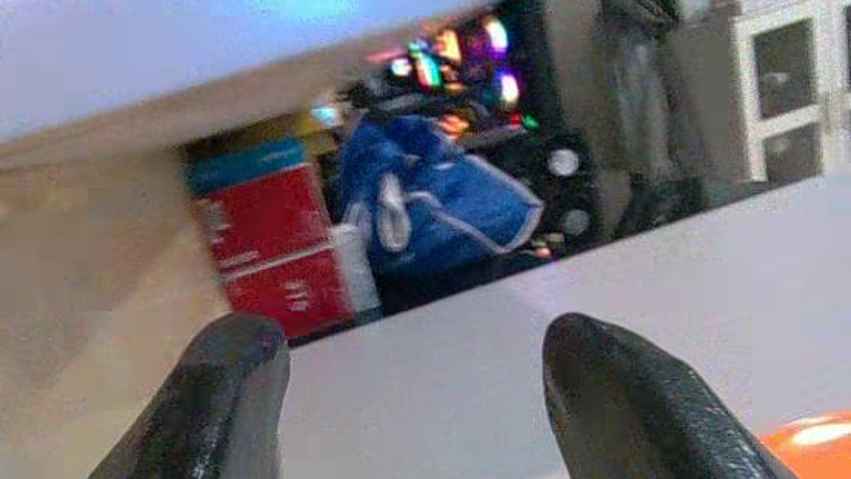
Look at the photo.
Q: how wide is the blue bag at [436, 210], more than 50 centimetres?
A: No
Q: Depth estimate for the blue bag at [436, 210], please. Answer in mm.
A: Around 856 millimetres.
